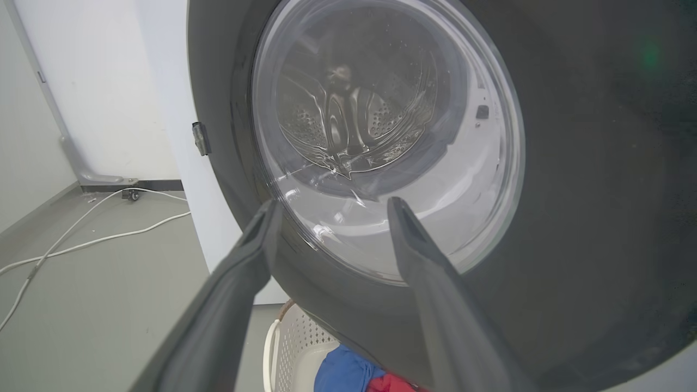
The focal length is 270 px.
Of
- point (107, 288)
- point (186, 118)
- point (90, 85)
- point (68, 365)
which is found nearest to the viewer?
point (186, 118)

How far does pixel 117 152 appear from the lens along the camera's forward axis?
97.9 centimetres

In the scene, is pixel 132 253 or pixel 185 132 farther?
pixel 132 253

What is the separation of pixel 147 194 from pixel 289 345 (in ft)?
3.077

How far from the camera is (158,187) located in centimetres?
108.0

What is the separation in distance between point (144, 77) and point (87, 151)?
0.397m

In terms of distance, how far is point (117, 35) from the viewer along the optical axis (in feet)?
2.557

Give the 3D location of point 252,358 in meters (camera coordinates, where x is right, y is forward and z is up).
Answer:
(-0.190, 0.539, -0.346)

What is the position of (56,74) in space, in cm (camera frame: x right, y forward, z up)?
(-94.6, 81.6, 38.0)

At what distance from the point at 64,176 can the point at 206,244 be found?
890 millimetres

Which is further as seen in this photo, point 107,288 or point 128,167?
point 128,167

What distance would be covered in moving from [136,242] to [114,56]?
594 millimetres

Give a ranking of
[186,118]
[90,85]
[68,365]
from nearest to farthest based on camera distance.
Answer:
[186,118]
[68,365]
[90,85]

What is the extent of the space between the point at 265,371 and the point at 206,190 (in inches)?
11.62

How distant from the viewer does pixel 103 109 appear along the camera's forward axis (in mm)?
889

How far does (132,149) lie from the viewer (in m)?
0.980

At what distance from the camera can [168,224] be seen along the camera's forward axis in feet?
3.018

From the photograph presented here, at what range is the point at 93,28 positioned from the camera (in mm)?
759

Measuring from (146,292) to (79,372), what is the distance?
0.673 feet

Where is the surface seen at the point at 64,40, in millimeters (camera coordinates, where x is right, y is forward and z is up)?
(-871, 768, 467)

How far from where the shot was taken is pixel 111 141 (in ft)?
3.131

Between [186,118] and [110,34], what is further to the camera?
[110,34]

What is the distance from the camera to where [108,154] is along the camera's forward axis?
976mm
